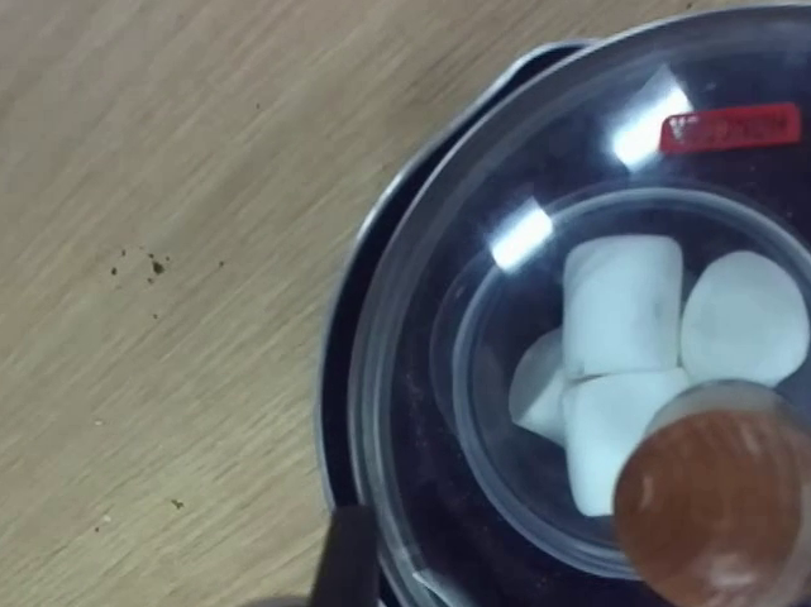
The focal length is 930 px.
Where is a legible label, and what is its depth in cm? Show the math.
Location: (747, 125)
Opposite edges: (660, 135), (800, 122)
Size in the image = √((800 - 660)² + (135 - 122)²) = 141 px
Actual size ≈ 2.6 cm
Depth = focal length · actual size / size in the image = 930 · 2.6 / 141 = 17.1 cm
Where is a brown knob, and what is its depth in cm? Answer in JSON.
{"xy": [769, 553], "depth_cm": 15.2}
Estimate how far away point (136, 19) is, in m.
0.281
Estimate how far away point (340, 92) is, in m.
0.275
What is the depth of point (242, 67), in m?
0.279
